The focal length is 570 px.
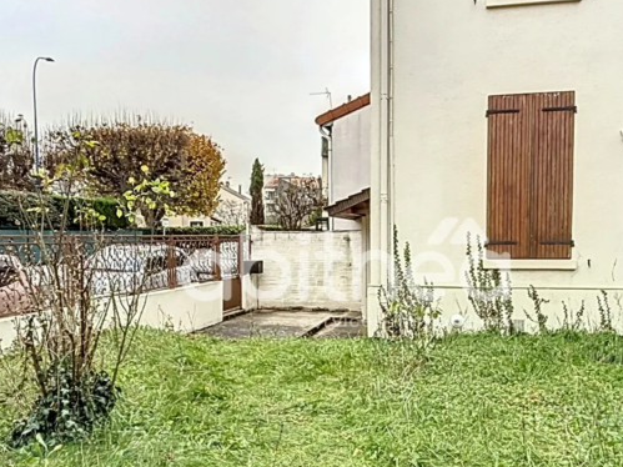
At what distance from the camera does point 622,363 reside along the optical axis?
204 inches

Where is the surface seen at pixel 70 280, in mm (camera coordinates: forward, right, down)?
(4094, -1651, 340)

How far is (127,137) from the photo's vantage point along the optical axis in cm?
1946

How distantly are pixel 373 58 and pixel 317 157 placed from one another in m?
24.7

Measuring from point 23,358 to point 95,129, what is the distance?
15256 millimetres

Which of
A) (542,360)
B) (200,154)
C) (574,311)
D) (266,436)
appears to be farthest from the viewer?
(200,154)

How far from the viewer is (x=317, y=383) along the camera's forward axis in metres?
5.14

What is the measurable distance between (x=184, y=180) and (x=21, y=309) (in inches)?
530

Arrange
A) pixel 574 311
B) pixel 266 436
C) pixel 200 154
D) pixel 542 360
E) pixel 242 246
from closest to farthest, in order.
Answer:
pixel 266 436, pixel 542 360, pixel 574 311, pixel 242 246, pixel 200 154

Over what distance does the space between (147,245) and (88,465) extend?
6347 millimetres

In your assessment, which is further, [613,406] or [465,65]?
[465,65]

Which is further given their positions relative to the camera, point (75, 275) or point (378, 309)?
point (378, 309)

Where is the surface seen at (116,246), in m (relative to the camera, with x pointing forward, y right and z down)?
(5.96, -1.94, 0.16)

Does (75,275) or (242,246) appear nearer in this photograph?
(75,275)

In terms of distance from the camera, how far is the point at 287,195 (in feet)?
85.3

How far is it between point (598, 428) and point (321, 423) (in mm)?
1884

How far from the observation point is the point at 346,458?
340 cm

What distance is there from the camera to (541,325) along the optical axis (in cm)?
658

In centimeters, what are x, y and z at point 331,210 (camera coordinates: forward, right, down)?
(1043, 40, -39)

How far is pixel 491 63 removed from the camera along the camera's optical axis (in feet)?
23.5

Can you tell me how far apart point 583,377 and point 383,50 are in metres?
4.76

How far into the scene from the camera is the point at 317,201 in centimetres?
2520

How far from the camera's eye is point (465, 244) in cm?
722
